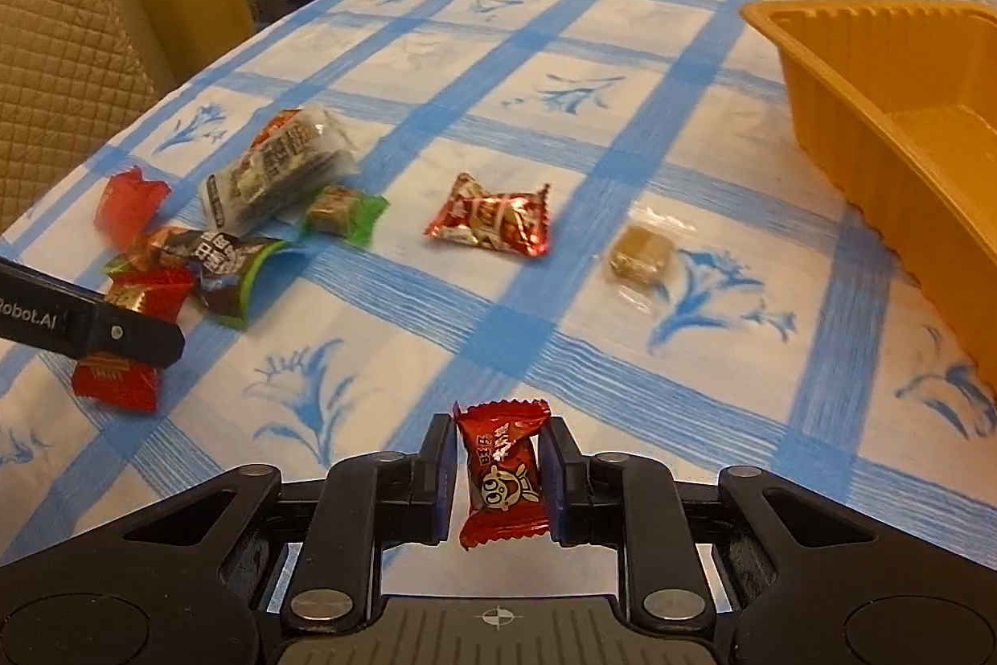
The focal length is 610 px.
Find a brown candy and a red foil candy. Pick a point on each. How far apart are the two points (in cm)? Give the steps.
Brown candy: at (639, 254), depth ≈ 23.1 cm
Red foil candy: at (490, 212), depth ≈ 25.2 cm
Offset in the image plane ≈ 6.1 cm
Depth offset = 25.2 - 23.1 = 2.1 cm
Distance = √(offset in the image plane² + depth offset²) = √(6.1² + 2.1²) = 6.5 cm
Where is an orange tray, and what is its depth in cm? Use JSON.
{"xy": [982, 180], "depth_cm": 24.4}
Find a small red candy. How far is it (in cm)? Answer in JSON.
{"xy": [502, 474], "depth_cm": 12.7}
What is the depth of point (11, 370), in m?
0.251
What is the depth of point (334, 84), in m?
0.385
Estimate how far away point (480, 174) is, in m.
0.292
